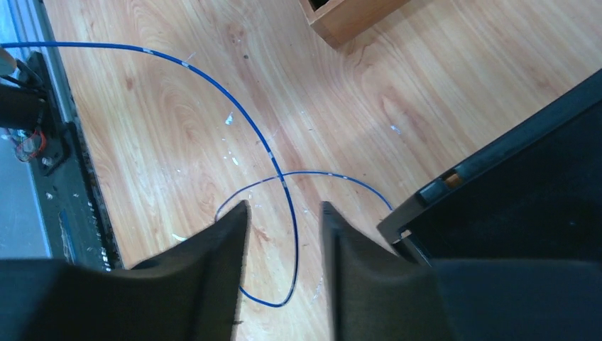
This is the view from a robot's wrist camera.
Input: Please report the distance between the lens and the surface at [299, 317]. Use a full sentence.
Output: The image puts the surface at [299, 317] at a depth of 25.9 cm.
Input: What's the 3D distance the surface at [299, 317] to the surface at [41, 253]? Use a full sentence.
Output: Measured in 3D, the distance from the surface at [299, 317] to the surface at [41, 253] is 44.5 cm.
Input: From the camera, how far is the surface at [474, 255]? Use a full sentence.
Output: Seen from the camera, the surface at [474, 255] lies at a depth of 19.8 cm.
